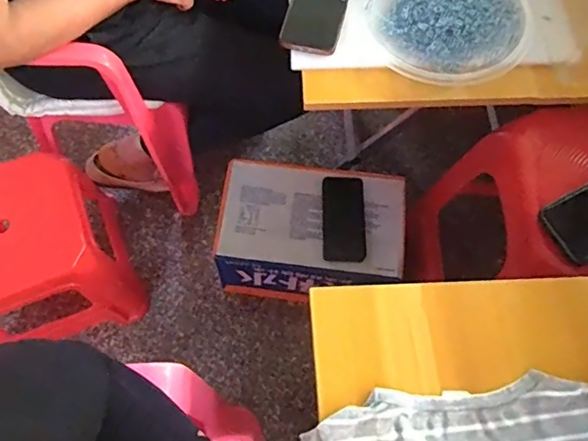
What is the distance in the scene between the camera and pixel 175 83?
81.4cm

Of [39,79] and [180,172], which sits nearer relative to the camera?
[39,79]

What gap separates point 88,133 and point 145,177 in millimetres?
234

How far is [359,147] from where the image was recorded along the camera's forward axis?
1103 millimetres

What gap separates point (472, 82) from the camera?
0.65 metres

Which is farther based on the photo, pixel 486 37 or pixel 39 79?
pixel 39 79

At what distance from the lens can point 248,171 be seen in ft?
3.11

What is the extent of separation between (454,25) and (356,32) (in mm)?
125

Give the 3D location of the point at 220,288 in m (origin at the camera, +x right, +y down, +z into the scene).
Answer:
(-0.156, 0.145, 1.056)

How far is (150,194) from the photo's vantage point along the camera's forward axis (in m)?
1.15

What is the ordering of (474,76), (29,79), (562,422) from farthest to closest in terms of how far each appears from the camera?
(29,79), (474,76), (562,422)

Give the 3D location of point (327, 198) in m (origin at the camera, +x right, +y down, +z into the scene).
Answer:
(0.060, -0.041, 0.924)

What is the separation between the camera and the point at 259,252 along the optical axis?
0.89m

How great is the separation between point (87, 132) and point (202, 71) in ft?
1.65

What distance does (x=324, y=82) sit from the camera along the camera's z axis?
0.66 meters

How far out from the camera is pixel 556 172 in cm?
69.0

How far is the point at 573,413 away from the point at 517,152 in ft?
1.23

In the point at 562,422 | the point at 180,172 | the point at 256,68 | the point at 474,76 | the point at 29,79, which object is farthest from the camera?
the point at 180,172

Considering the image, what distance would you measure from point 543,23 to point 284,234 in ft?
1.64

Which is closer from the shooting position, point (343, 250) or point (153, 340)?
point (343, 250)

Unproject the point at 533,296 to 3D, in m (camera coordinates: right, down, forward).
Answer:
(0.236, 0.075, 0.516)

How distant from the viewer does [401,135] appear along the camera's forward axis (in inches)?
45.70

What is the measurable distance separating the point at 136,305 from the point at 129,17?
0.57 meters
